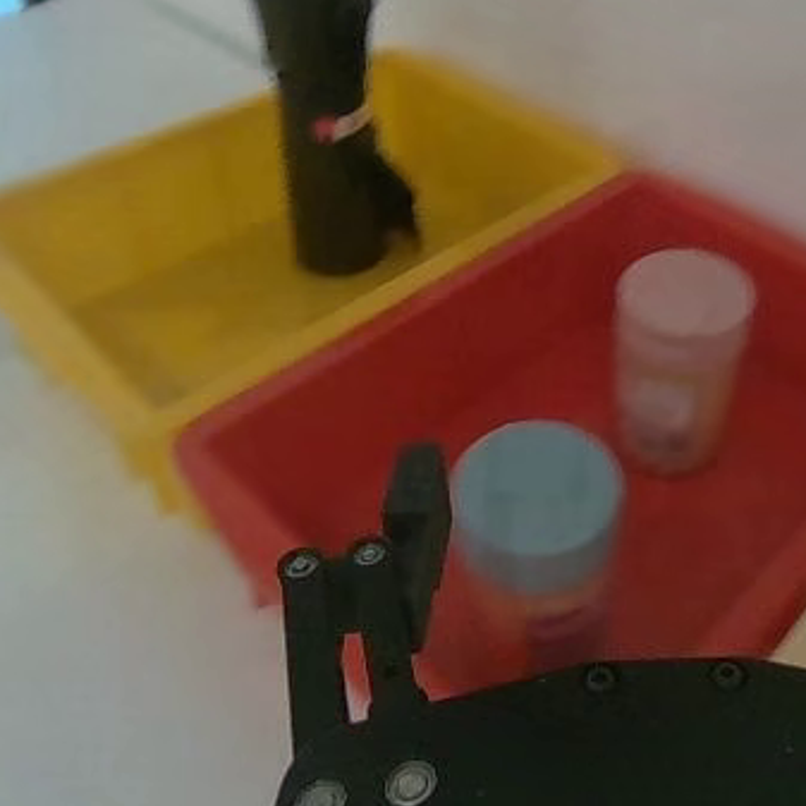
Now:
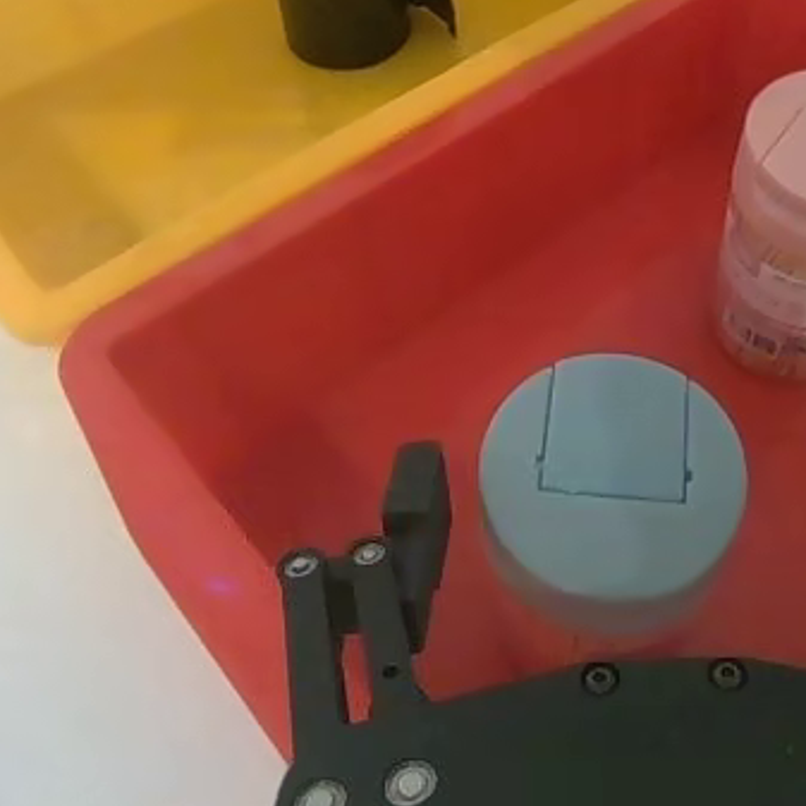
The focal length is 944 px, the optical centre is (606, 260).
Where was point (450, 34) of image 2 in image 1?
[415, 249]
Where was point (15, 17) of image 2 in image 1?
[97, 246]
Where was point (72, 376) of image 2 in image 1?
[183, 462]
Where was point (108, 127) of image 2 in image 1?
[161, 324]
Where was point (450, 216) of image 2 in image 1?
[424, 363]
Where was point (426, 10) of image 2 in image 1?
[397, 234]
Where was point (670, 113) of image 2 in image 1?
[579, 293]
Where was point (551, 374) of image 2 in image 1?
[495, 432]
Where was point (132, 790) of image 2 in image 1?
[198, 776]
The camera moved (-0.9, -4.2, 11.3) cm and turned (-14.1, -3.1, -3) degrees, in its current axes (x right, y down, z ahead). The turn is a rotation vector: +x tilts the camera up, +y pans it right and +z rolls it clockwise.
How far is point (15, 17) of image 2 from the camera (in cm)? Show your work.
In image 1: (97, 246)
Lens distortion: too large to triangulate
Depth by eye: about 31.9 cm
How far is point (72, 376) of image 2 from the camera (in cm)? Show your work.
In image 1: (183, 462)
Lens distortion: small
Corrected for the turn = (183, 462) rotated by (14.1, 3.1, 3) degrees = (247, 205)
Parallax in x = 247 - 72 = 175 px
Pixels from centre = 247 - 606 = -359 px
Depth = (focal length * move right - pixels from centre * move ahead) / parallax = (944 * (-0.9) - (-359) * 11.3) / 175 = (-849.6 - (-4056.7)) / 175 = 3207.1 / 175 = 18.3 cm
